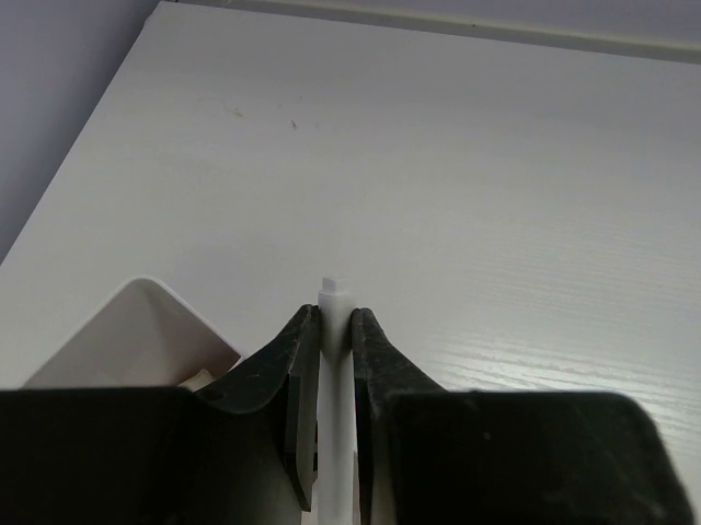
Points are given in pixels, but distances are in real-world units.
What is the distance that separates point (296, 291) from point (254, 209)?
75 millimetres

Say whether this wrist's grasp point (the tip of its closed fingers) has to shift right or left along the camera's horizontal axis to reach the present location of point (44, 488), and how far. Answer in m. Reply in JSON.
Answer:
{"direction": "left", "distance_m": 0.016}

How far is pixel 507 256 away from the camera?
11.76 inches

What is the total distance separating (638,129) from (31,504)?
42.2cm

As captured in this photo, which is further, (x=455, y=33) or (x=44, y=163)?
(x=455, y=33)

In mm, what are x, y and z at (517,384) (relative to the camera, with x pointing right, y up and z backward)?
(101, -71, -263)

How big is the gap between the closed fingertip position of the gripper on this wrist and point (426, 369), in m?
0.138

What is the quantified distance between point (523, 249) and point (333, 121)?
0.597ft

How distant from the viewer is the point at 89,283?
299 millimetres

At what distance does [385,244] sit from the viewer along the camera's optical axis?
0.306 metres

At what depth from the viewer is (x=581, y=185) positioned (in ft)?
1.054

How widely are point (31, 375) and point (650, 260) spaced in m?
0.352

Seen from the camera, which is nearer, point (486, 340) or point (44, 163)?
point (486, 340)

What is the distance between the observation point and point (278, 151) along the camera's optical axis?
0.343m

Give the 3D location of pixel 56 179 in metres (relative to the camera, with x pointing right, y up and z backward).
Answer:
(-0.236, 0.071, -0.337)

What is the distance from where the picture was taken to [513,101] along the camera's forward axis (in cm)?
35.9

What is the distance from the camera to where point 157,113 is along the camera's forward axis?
0.365 m

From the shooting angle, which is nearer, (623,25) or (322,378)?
(322,378)

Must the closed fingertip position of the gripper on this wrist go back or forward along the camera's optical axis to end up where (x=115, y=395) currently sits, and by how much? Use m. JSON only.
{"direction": "back", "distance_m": 0.116}

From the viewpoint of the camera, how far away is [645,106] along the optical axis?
1.156 feet

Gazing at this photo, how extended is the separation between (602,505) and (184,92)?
41.9 centimetres

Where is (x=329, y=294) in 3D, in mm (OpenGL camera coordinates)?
(-7, -8, -132)

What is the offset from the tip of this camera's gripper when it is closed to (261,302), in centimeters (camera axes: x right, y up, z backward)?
(-5.7, -0.7, -14.0)

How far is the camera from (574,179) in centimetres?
32.4

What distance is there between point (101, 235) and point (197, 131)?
0.113 metres

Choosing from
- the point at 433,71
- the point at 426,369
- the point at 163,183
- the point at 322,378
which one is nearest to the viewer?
the point at 322,378

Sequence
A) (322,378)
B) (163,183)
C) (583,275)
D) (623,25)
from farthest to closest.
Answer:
(623,25) → (163,183) → (583,275) → (322,378)
